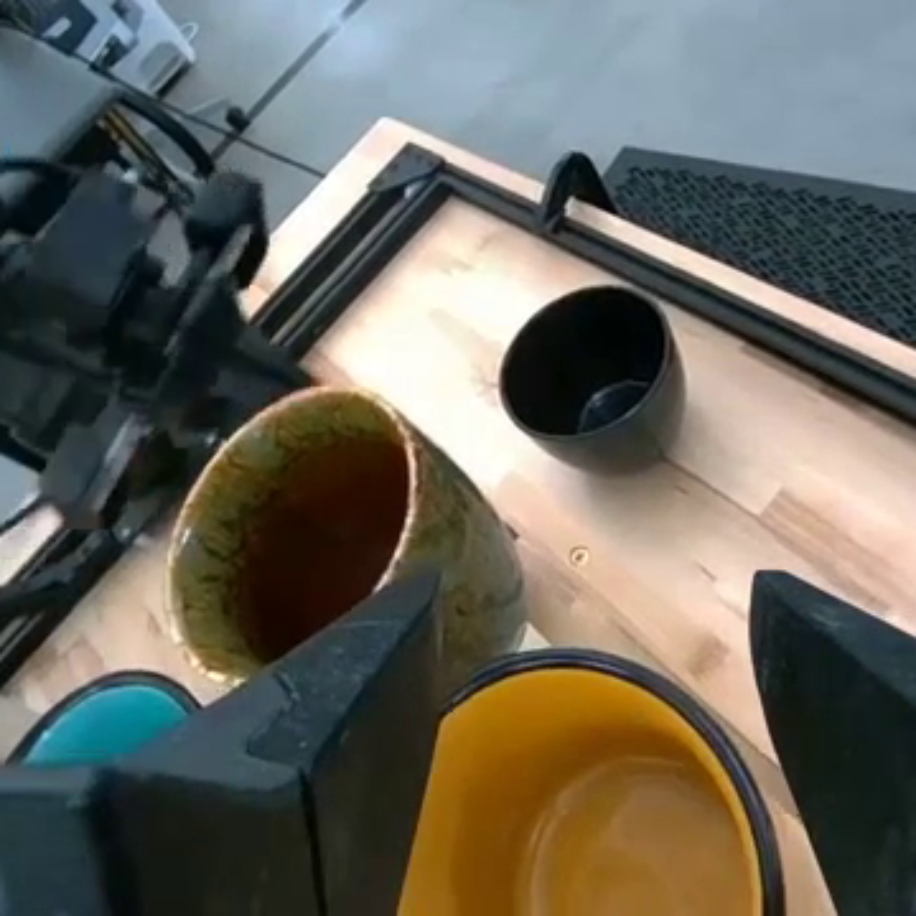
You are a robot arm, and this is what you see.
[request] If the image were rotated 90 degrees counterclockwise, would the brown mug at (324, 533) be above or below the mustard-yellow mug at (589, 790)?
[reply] below
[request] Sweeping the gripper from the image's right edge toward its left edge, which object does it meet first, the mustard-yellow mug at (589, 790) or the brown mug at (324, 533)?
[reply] the mustard-yellow mug
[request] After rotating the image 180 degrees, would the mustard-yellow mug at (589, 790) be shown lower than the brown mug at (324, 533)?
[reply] no
